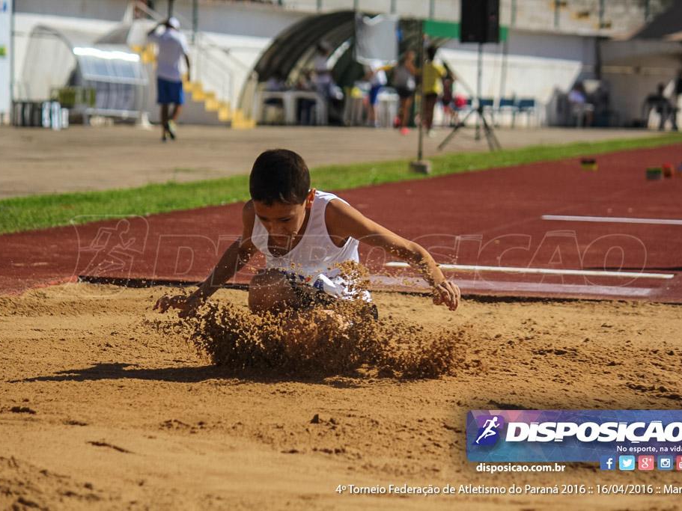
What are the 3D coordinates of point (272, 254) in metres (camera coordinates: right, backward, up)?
(-0.31, -4.64, 0.00)

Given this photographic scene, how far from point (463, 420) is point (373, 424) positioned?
1.08 feet

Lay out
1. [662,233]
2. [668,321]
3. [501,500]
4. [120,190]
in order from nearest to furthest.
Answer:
[501,500] → [668,321] → [662,233] → [120,190]

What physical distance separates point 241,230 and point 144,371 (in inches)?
165

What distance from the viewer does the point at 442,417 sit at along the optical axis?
3712 mm

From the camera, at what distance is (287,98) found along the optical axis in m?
31.3

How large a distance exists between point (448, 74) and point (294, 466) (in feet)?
108

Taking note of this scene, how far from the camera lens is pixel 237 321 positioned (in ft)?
15.0

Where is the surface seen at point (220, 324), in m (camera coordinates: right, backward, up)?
(-0.55, -4.63, -0.31)

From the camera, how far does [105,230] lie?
850cm

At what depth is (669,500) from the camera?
296 centimetres

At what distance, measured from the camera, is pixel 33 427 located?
11.5 ft

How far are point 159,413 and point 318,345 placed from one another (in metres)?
0.92

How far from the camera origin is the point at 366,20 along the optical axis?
108 ft

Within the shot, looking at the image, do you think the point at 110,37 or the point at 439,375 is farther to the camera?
the point at 110,37

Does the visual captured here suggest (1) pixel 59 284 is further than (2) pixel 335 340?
Yes

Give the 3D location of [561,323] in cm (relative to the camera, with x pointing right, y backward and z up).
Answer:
(122, -563, -38)

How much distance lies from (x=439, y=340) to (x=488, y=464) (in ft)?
4.63

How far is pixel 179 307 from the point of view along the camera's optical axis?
14.5 ft

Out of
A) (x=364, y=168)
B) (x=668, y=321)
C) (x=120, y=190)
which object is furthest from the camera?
(x=364, y=168)

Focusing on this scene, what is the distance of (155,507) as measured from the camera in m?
2.79

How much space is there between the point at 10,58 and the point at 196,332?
68.5 feet

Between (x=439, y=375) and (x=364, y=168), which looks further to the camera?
(x=364, y=168)
